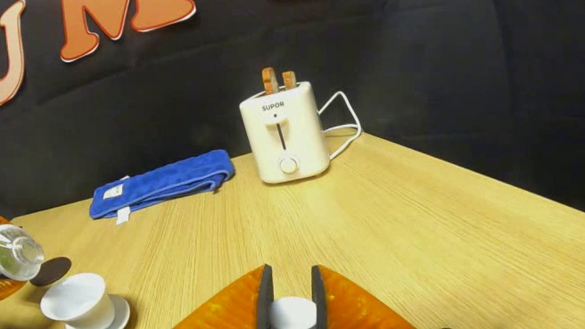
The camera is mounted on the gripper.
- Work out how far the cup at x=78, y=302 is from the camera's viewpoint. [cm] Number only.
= 16.4
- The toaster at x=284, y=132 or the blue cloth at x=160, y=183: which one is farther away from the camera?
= blue cloth
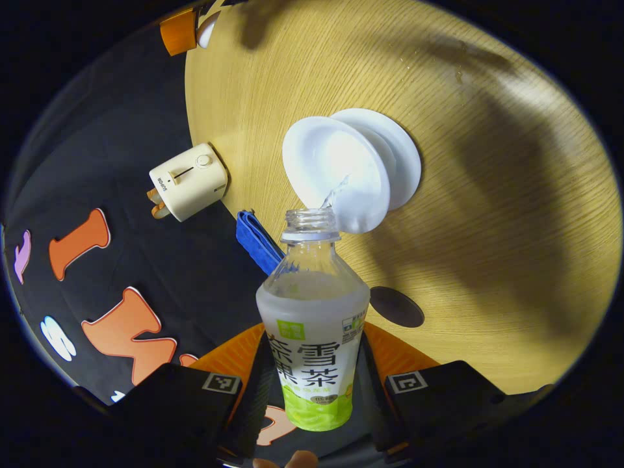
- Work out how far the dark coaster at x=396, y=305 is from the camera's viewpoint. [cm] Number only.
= 22.9
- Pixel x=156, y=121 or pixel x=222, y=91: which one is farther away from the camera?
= pixel x=156, y=121
